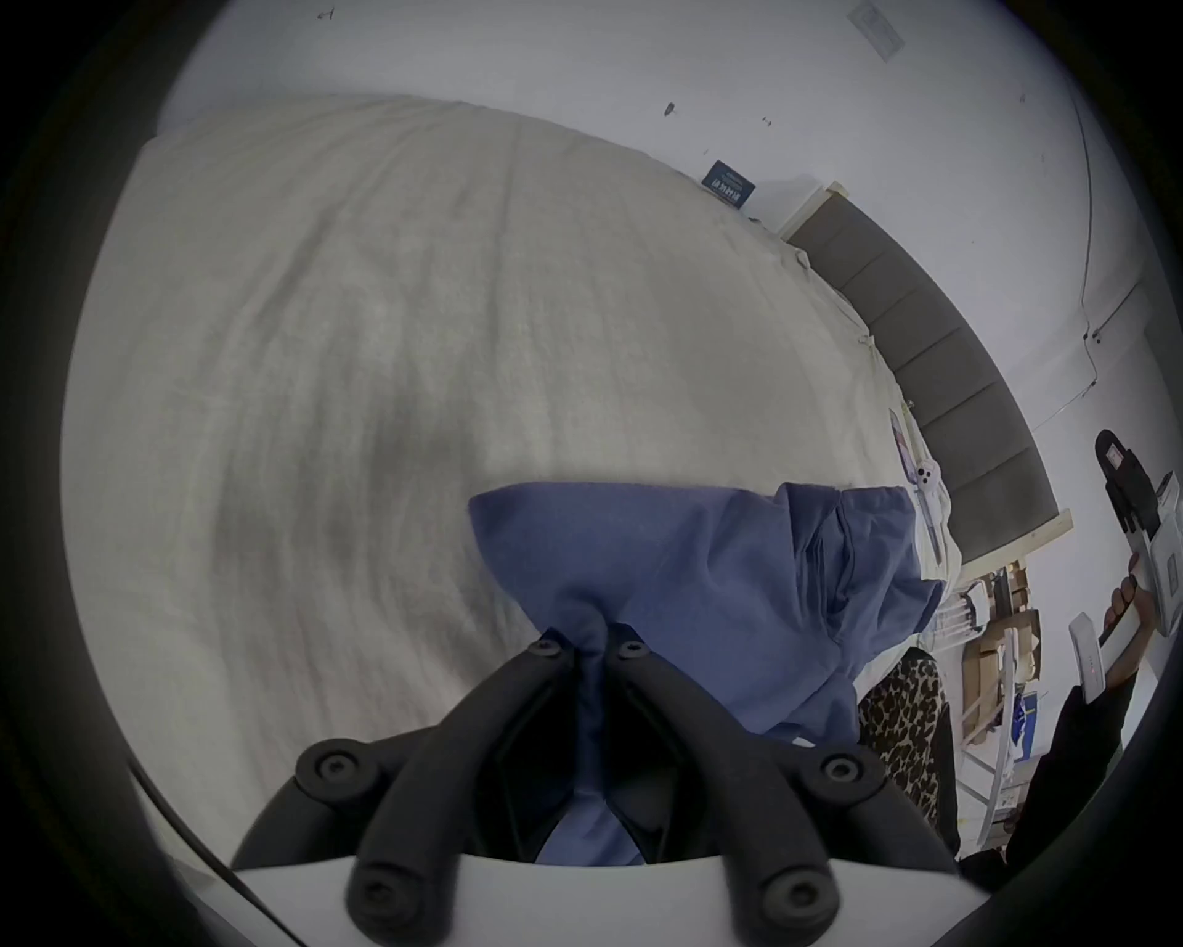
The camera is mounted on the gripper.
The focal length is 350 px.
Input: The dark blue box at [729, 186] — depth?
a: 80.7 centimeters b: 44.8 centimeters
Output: a: 80.7 centimeters
